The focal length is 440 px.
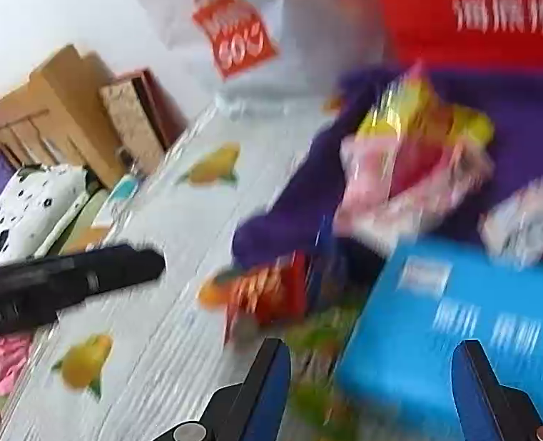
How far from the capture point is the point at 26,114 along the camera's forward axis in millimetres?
1094

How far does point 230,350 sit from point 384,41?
333mm

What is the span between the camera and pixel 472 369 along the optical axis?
0.301 ft

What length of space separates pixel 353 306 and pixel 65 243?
39.51 inches

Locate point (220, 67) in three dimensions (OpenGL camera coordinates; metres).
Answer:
(-0.063, 0.170, -0.474)

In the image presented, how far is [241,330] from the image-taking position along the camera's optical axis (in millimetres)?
300

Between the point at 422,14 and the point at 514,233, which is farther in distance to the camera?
the point at 422,14

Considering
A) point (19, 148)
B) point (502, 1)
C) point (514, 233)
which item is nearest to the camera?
point (514, 233)

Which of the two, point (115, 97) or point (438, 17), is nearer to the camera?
point (438, 17)

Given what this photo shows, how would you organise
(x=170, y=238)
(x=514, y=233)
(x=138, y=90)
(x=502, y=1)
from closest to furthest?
(x=514, y=233)
(x=502, y=1)
(x=170, y=238)
(x=138, y=90)

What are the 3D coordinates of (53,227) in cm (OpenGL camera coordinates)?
(-58.8, -1.4, -107.5)

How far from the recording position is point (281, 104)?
49.6 centimetres

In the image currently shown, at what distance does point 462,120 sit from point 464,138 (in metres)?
0.018

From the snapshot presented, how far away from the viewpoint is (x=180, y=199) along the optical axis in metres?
0.464

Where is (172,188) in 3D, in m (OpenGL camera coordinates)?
(-0.113, 0.036, -0.489)

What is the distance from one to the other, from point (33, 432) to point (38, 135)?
1.104m

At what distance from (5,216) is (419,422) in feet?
4.928

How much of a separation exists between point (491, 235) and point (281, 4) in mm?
276

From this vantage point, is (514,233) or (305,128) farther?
(305,128)

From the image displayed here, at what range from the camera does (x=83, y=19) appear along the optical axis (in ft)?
2.636

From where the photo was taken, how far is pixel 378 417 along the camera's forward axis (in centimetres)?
22.6

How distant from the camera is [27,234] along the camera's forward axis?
41.23 inches

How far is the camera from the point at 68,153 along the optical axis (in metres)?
1.140
